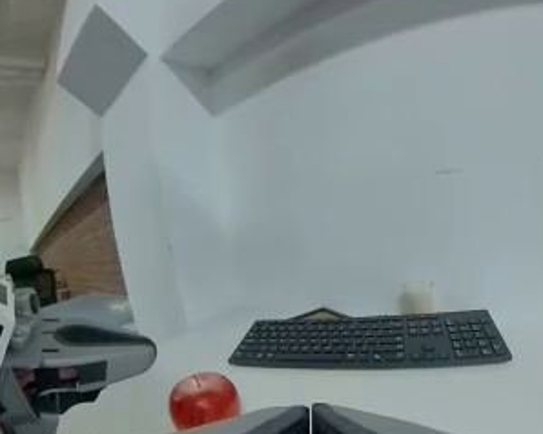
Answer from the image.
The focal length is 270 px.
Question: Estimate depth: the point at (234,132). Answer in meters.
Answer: around 0.757 meters

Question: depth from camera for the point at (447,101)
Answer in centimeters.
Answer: around 42.7 centimeters

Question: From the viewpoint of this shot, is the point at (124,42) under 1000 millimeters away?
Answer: yep

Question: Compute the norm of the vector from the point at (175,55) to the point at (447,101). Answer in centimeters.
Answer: around 66.3 centimeters

